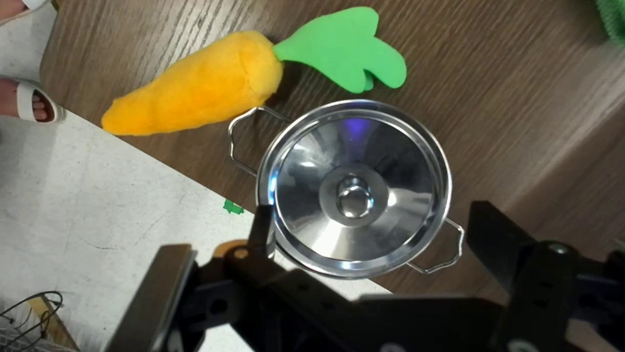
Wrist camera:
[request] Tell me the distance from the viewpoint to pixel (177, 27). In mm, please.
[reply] 197 mm
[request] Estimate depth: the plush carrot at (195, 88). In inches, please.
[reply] 6.8 in
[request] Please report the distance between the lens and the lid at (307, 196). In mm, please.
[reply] 193 mm
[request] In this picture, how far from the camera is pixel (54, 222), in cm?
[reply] 105.8 cm
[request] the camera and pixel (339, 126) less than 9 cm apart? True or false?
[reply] false
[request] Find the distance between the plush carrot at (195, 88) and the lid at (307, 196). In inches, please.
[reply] 3.1 in
